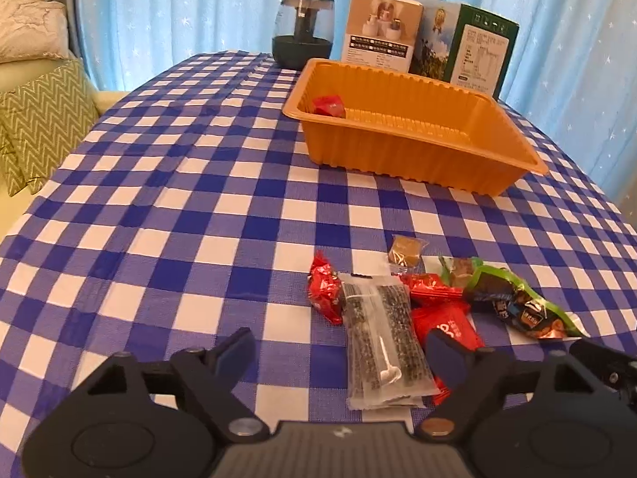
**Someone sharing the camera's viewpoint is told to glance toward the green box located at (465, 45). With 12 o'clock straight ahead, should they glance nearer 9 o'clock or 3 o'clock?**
3 o'clock

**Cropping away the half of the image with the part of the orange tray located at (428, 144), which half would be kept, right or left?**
Left

